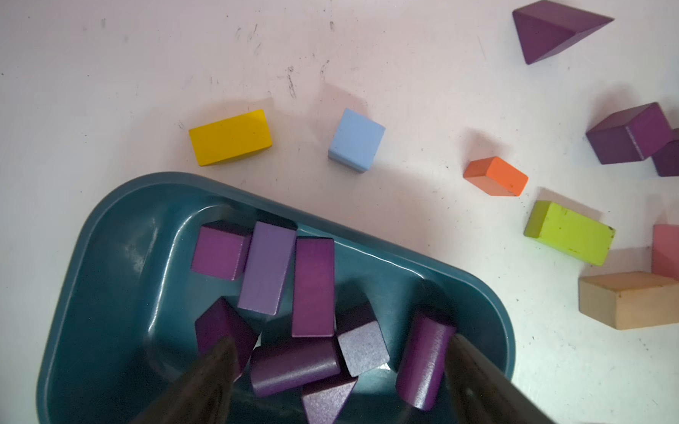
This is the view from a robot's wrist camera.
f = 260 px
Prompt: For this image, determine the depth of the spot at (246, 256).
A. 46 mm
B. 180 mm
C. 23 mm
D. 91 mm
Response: B

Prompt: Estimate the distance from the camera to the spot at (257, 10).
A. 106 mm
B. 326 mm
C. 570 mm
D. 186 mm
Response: D

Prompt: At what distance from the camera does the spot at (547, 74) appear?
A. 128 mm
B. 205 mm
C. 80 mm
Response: B

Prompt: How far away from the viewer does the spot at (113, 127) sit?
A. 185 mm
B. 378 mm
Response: A

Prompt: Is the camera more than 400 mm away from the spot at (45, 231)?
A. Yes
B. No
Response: B

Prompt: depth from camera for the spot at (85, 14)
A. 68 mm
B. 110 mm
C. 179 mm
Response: C

